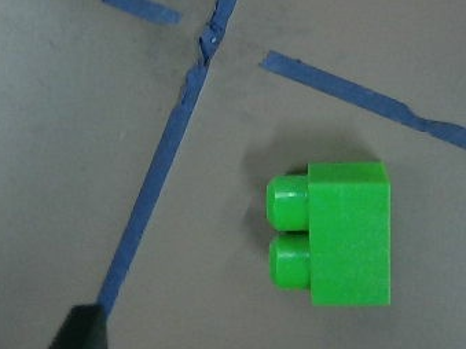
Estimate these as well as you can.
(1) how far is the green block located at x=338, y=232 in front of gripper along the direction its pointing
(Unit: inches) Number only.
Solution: 5.2
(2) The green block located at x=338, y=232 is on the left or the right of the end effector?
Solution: right
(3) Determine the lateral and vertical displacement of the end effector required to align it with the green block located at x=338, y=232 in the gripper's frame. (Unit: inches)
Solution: right by 1.1 / down by 0.8
